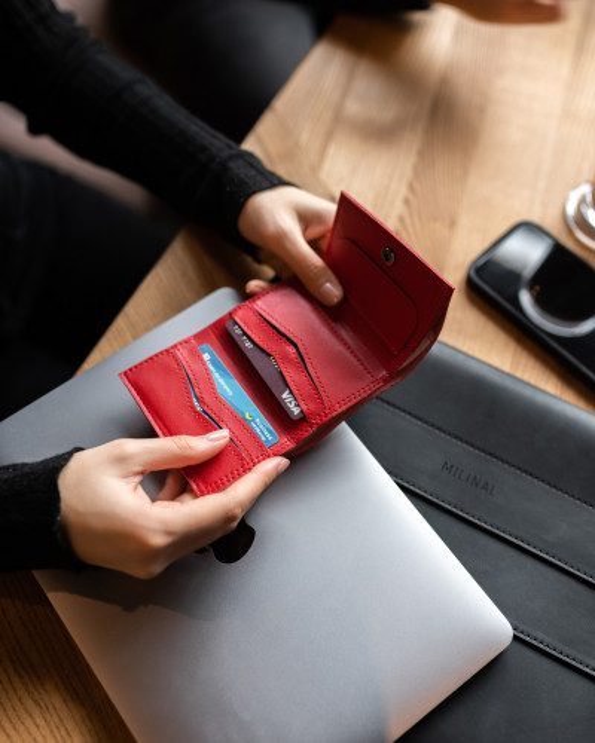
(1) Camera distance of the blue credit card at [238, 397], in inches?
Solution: 20.6 inches
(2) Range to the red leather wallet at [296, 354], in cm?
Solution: 52.6 centimetres
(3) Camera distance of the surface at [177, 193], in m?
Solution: 0.652 metres
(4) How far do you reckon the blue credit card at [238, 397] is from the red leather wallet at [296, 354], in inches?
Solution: 1.9 inches
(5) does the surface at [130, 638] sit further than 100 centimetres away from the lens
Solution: no
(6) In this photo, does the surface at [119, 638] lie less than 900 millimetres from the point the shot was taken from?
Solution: yes
